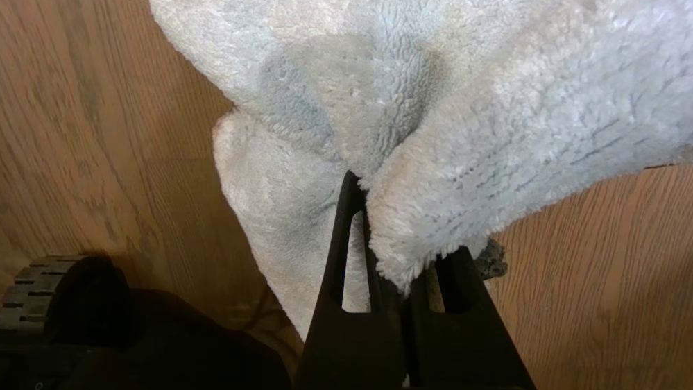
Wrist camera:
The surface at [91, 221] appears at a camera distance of 529 millimetres.
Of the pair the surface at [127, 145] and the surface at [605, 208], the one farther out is the surface at [127, 145].
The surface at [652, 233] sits 427 millimetres from the camera.
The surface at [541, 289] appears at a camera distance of 466 millimetres.
